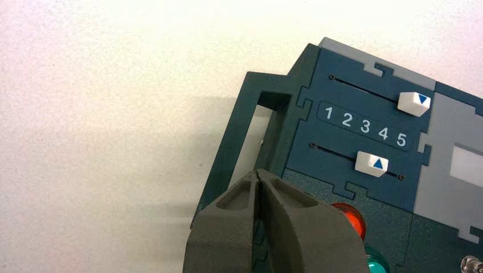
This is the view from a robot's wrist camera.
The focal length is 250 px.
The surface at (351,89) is 8.7 cm above the table.
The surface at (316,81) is 8.7 cm above the table.
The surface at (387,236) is 8.7 cm above the table.
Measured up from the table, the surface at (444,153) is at 8.6 cm.
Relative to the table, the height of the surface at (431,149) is 8.7 cm.
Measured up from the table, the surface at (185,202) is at 0.0 cm.
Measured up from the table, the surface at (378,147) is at 8.7 cm.
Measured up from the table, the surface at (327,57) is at 8.7 cm.
